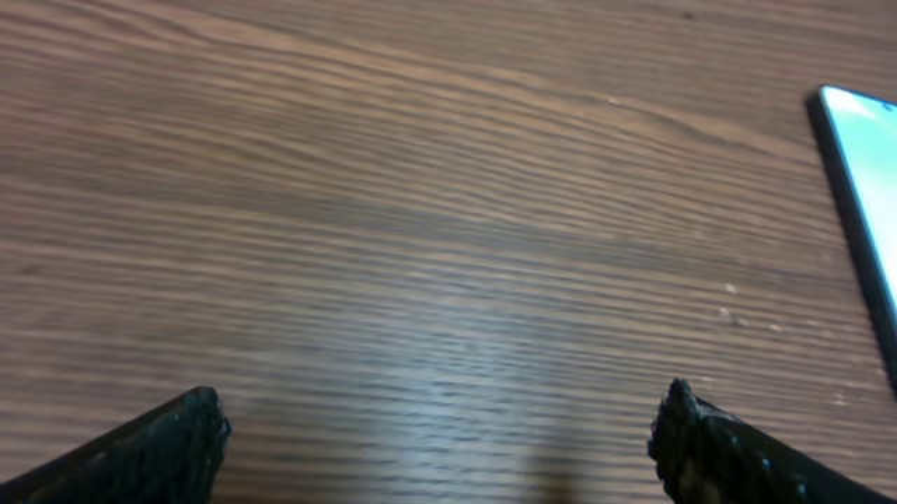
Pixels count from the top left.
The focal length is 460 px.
(1) Forward gap along the approach axis between gripper tips and the phone at <851, 118>?
(A) 5.9 inches
(B) 1.5 inches
(C) 11.7 inches
(D) 3.0 inches
Solution: A
(2) Figure out whether the phone at <851, 118> lies left or right of the hand.
(A) right
(B) left
Solution: A
